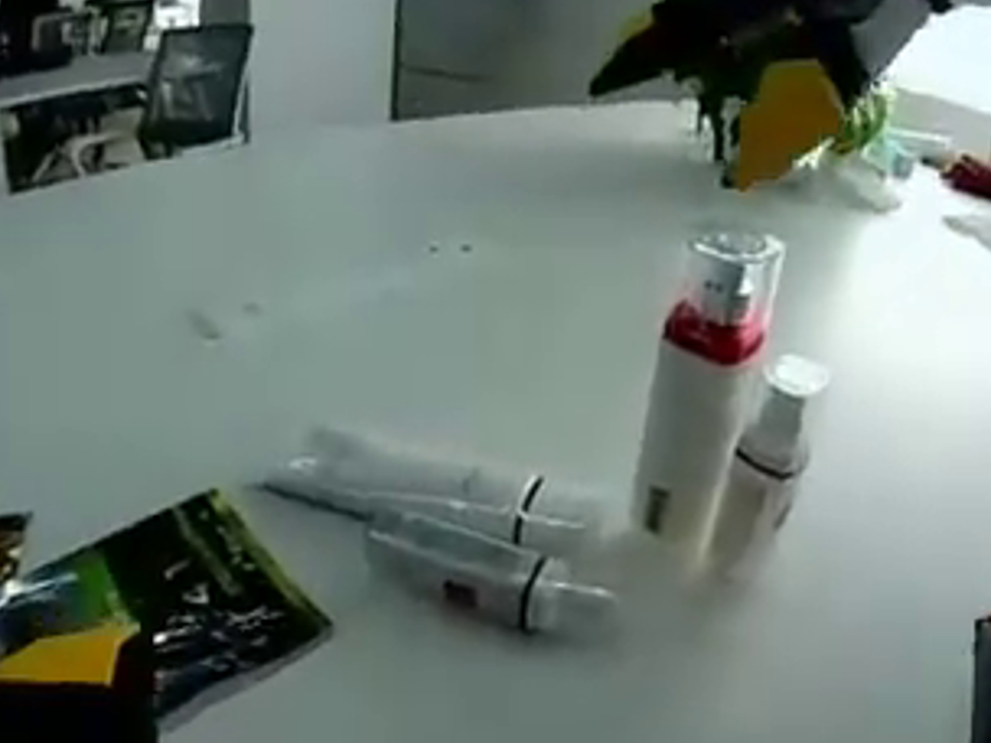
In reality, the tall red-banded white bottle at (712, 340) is 0.043 m wide.
